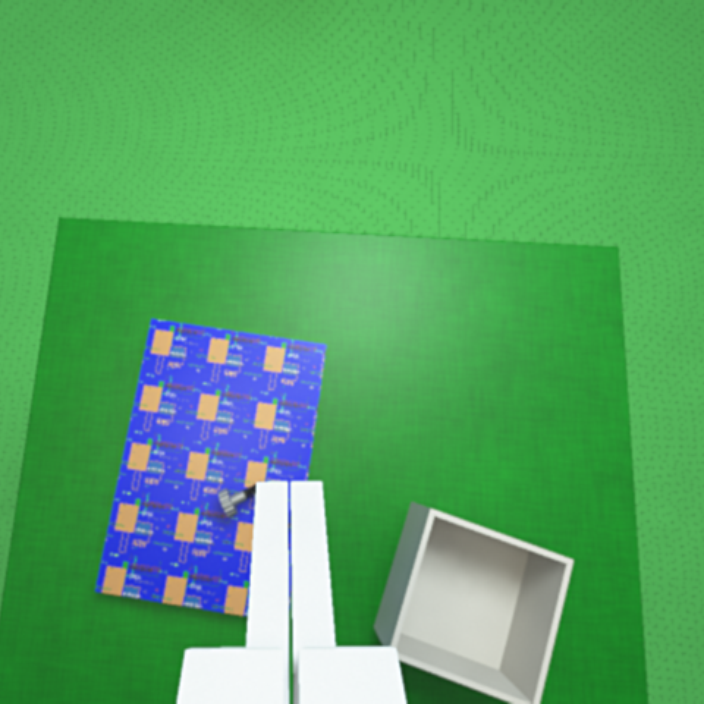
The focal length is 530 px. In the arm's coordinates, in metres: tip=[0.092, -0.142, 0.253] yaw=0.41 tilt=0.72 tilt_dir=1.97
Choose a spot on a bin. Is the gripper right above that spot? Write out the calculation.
Bin: at (473, 605)
Going straight down, the gripper lands at: (288, 472)
Error right in the image ≈ 0.155 m
Error up in the image ≈ -0.111 m
Image right, in the arm's axes = (cos(yaw), sin(yaw)) = (cos(0.41), sin(0.41)) = (0.917, 0.399)
Image up, in the arm's axes = (-sin(yaw), cos(yaw)) = (-0.399, 0.917)
Move = error right × image right + error up × image up = 0.155 × (0.917, 0.399) + (-0.111) × (-0.399, 0.917) = (0.186, -0.040) m
New position = tip + move = (0.092, -0.142) + (0.186, -0.040) = (0.278, -0.182) m
Length of the move = √(0.186² + (-0.040)²) = 0.190 m
Lined up (within 0.02 m)? 0.190 ≥ 0.02, so no
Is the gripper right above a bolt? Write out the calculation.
Bolt: at (235, 499)
Going straight down, the gripper lands at: (288, 472)
Error right in the image ≈ -0.044 m
Error up in the image ≈ -0.020 m
Image right, in the arm's axes = (cos(yaw), sin(yaw)) = (cos(0.41), sin(0.41)) = (0.917, 0.399)
Image up, in the arm's axes = (-sin(yaw), cos(yaw)) = (-0.399, 0.917)
Move = error right × image right + error up × image up = -0.044 × (0.917, 0.399) + (-0.020) × (-0.399, 0.917) = (-0.032, -0.036) m
New position = tip + move = (0.092, -0.142) + (-0.032, -0.036) = (0.060, -0.178) m
Length of the move = √((-0.032)² + (-0.036)²) = 0.048 m
Lined up (within 0.02 m)? 0.048 ≥ 0.02, so no
